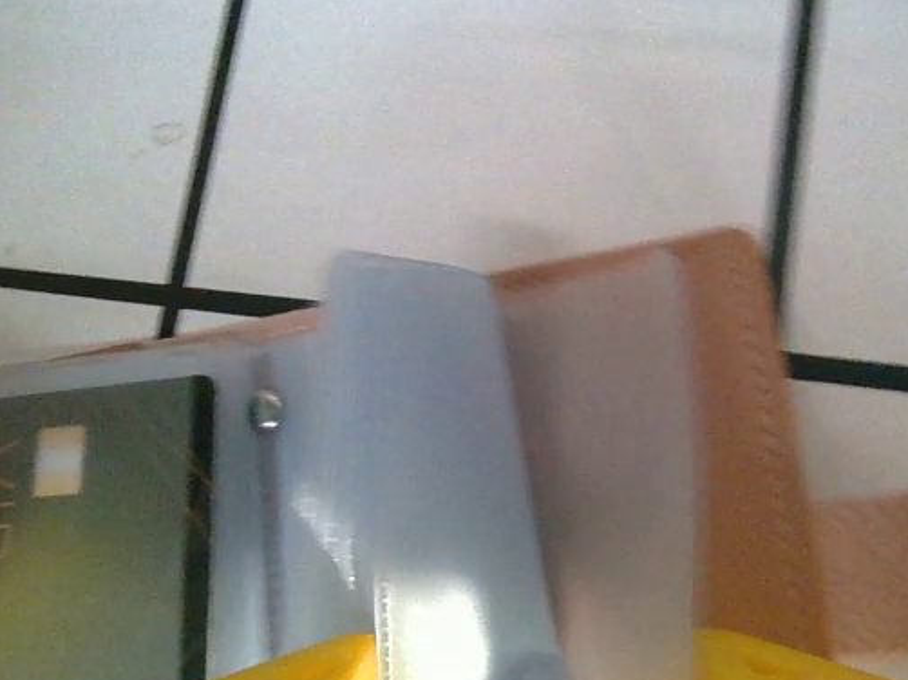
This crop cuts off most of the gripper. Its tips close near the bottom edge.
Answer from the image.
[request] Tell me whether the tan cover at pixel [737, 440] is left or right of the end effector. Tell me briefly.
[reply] Right.
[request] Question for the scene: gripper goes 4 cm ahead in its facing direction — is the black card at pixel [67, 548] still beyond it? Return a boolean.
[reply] false
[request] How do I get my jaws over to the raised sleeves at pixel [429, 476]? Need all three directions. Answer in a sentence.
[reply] The raised sleeves at pixel [429, 476] are 1.5 cm left, 1.9 cm up and 1.8 cm forward.
